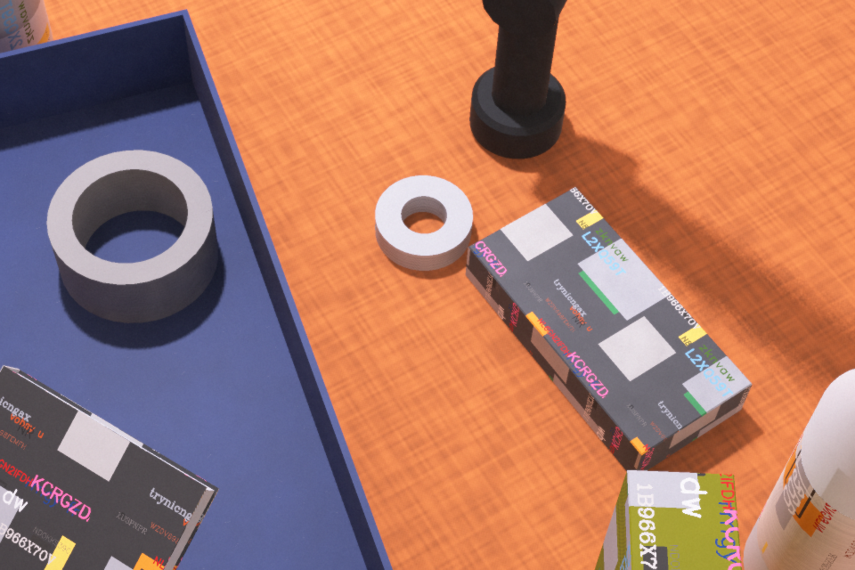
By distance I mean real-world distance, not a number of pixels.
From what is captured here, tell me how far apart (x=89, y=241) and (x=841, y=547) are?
0.539 meters

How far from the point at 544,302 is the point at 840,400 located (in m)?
0.264

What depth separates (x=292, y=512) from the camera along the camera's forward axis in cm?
95.6

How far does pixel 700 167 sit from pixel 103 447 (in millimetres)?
512

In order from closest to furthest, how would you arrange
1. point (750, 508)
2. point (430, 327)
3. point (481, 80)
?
point (750, 508) → point (430, 327) → point (481, 80)

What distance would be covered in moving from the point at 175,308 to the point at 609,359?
0.290m

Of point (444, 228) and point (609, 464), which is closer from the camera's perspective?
point (609, 464)

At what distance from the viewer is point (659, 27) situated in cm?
118.7

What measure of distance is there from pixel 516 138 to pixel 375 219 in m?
0.119

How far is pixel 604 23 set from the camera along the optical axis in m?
1.188

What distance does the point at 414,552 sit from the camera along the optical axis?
3.110 feet

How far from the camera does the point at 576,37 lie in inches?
46.41

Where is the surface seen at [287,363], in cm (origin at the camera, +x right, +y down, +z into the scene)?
(-9.3, 5.2, 101.3)

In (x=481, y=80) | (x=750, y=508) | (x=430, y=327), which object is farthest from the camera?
(x=481, y=80)

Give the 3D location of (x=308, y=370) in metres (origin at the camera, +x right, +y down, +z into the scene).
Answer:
(-0.073, 0.052, 0.945)

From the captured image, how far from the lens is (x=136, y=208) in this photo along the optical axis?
1.073 metres

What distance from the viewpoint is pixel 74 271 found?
99.1 centimetres

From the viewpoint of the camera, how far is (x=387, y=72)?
1.154 meters

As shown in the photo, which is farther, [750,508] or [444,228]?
[444,228]

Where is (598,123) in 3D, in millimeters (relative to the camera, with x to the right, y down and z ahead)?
(126, -119, 1134)

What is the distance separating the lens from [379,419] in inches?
39.23

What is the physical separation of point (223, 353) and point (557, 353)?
220 mm
